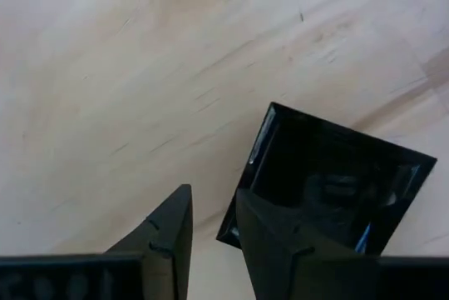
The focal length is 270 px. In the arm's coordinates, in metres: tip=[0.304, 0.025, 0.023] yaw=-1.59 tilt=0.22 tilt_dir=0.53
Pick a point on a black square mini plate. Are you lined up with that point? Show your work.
Black square mini plate: pixel (338, 170)
Spot straight below the gripper: (217, 186)
Gap right in the image ≈ 0.046 m
Gap up in the image ≈ 0.014 m
Image right, in the arm's axes = (cos(yaw), sin(yaw)) = (cos(-1.59), sin(-1.59)) = (-0.019, -1.000)
Image up, in the arm's axes = (-sin(yaw), cos(yaw)) = (1.000, -0.019)
Move = gap right × image right + gap up × image up = 0.046 × (-0.019, -1.000) + 0.014 × (1.000, -0.019) = (0.013, -0.046) m
Goal = tip + move = (0.304, 0.025) + (0.013, -0.046) = (0.317, -0.021) m
Length of the move = √(0.013² + (-0.046)²) = 0.048 m
Lined up (within 0.02 m)? 0.048 ≥ 0.02, so no
